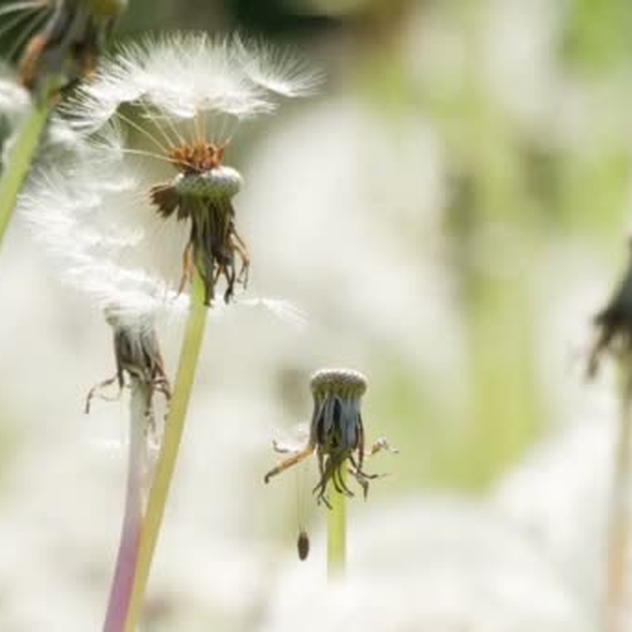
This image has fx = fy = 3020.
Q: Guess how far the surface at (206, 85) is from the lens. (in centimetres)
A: I'd say 49.5 centimetres.
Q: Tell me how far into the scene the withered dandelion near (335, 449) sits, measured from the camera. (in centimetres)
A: Somewhere near 48.0 centimetres.
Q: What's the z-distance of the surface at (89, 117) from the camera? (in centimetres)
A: 48.5 centimetres, roughly.
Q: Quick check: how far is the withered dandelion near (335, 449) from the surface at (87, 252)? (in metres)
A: About 0.056 metres apart.
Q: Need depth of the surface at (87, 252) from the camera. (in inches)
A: Roughly 19.7 inches from the viewpoint.
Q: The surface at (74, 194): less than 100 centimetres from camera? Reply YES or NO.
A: YES
